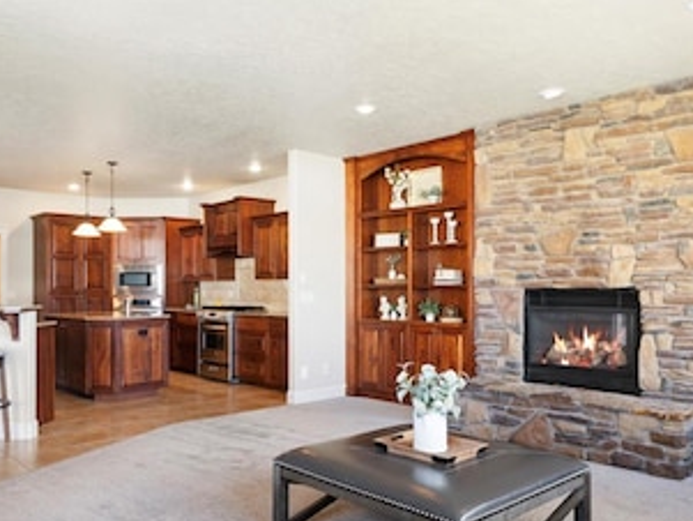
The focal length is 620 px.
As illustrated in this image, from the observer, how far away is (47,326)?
523 cm

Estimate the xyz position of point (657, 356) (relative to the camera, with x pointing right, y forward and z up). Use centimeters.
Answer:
(226, 473, -72)

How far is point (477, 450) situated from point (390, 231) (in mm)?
4356

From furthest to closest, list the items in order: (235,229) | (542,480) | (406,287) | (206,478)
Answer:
(235,229), (406,287), (206,478), (542,480)

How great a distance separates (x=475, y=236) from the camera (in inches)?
230

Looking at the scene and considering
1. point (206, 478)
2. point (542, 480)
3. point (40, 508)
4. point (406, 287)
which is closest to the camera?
point (542, 480)

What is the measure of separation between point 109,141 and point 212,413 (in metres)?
2.86

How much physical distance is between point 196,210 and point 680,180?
7053 mm

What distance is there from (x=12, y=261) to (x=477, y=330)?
680 cm

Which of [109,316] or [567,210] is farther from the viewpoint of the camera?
[109,316]

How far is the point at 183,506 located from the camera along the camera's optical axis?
324cm

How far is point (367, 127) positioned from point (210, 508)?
373 cm

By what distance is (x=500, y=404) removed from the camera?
190 inches

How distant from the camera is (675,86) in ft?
15.5

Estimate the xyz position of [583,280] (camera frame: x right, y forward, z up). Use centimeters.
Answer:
(187, 511, -17)

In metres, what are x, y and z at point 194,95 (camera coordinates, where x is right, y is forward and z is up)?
(-1.17, 4.65, 1.24)

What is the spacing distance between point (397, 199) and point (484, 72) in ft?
8.40

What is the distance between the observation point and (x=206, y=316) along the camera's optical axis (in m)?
8.12

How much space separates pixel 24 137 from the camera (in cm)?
571

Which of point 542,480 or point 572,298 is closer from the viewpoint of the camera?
point 542,480

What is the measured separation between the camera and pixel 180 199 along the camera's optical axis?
9834 millimetres

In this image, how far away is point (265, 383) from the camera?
7.38 m

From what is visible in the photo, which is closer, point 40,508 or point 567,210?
point 40,508
